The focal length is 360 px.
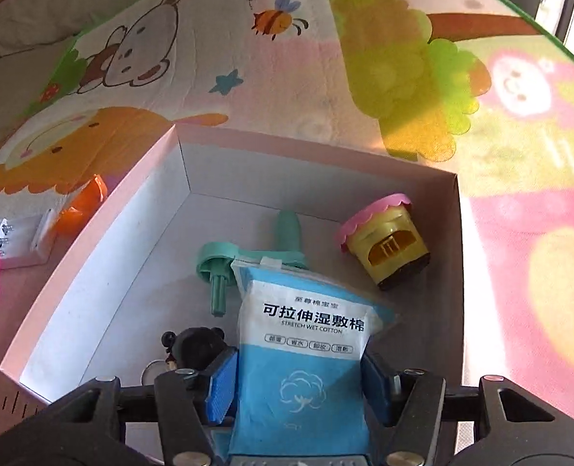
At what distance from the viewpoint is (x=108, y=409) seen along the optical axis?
6.8 cm

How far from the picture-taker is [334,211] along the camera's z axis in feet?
0.833

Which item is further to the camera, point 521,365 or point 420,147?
point 420,147

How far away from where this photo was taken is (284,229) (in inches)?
9.89

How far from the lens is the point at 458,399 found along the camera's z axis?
0.079 meters

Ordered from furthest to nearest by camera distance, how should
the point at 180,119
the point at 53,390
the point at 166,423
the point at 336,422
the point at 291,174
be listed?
the point at 180,119 > the point at 291,174 > the point at 53,390 > the point at 336,422 > the point at 166,423

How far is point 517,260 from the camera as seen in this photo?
231 mm

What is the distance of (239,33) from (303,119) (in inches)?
7.25

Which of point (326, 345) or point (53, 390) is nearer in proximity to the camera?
point (326, 345)

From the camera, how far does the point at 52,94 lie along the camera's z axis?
605 mm

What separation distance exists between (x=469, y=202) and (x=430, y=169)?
0.088 m

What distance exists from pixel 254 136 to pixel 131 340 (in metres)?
0.152

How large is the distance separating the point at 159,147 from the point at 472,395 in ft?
0.741

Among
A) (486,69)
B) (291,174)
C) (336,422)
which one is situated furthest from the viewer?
(486,69)

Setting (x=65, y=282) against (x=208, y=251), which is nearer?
(x=65, y=282)

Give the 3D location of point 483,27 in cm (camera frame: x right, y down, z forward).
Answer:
(21.2, -23.5, 31.0)

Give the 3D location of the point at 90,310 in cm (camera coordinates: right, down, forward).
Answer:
(-11.5, 4.2, 18.5)

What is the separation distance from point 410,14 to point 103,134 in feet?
1.234

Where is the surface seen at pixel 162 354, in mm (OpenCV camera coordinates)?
(-74, 69, 194)

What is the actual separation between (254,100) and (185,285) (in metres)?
0.261

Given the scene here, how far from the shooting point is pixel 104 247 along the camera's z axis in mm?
191

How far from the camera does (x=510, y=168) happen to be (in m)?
0.274

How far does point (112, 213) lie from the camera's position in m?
0.196
